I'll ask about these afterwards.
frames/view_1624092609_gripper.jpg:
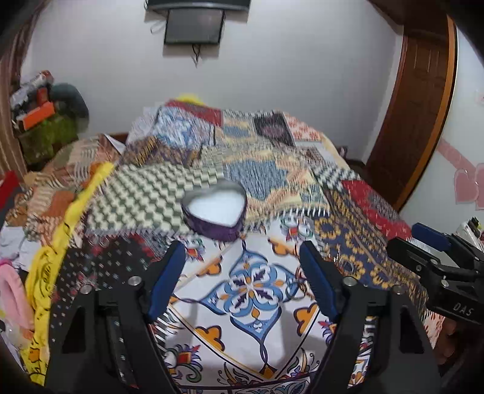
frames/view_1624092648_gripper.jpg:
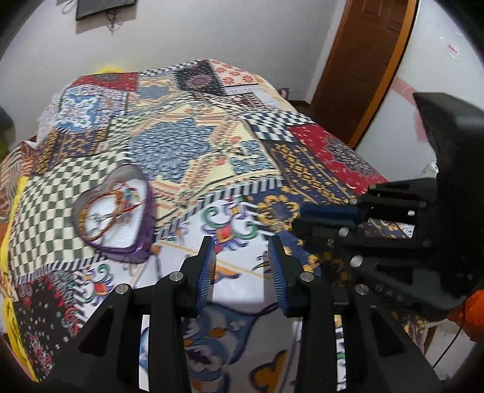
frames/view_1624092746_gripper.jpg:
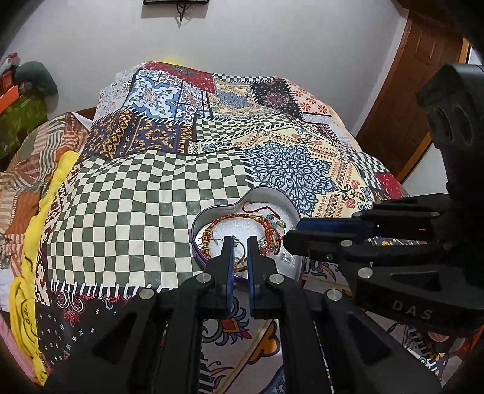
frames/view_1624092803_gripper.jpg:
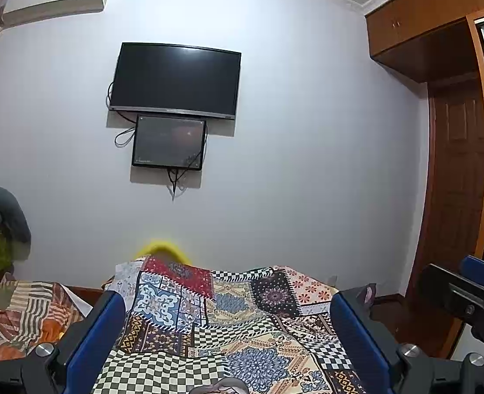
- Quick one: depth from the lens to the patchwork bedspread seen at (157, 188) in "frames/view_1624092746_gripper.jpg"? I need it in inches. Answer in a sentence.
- Its depth is about 7.5 inches.
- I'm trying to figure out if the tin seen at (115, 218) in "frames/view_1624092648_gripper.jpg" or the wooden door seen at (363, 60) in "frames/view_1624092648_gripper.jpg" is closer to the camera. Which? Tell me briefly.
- the tin
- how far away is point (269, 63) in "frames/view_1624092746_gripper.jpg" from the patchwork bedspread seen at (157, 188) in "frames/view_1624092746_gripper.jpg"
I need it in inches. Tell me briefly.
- Just about 54.8 inches.
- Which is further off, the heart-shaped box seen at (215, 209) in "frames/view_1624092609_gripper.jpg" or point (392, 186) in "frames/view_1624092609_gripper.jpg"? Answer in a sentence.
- It would be point (392, 186) in "frames/view_1624092609_gripper.jpg".
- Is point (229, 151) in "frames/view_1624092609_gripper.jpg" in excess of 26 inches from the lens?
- no
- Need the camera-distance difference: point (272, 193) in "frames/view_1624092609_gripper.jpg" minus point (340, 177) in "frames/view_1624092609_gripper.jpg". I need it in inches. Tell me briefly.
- About -3.1 inches.
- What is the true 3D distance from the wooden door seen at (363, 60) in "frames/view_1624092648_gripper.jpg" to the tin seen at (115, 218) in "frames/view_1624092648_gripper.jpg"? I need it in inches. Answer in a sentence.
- The distance is about 79.5 inches.
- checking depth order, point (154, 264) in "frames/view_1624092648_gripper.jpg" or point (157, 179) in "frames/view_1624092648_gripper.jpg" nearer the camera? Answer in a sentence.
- Point (154, 264) in "frames/view_1624092648_gripper.jpg" is closer.
